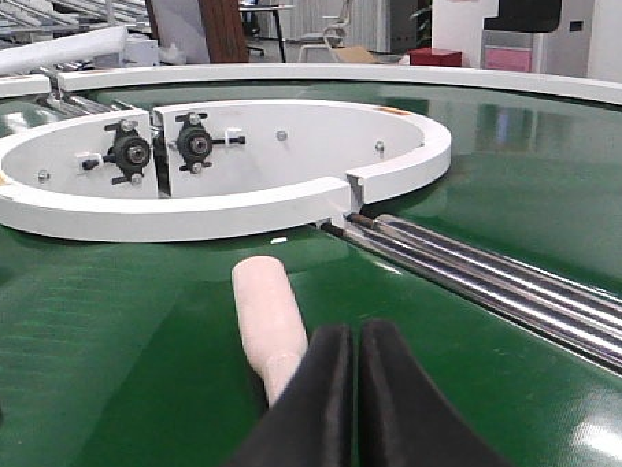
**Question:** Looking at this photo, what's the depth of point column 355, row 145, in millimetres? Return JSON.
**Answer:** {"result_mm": 1155}

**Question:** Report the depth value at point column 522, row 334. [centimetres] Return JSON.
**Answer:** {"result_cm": 50}

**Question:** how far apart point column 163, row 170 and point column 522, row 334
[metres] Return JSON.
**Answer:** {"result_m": 0.82}

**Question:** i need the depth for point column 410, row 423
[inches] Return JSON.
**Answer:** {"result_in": 3}

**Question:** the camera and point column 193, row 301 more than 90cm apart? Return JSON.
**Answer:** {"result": false}

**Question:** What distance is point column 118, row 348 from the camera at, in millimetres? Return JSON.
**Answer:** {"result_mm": 506}

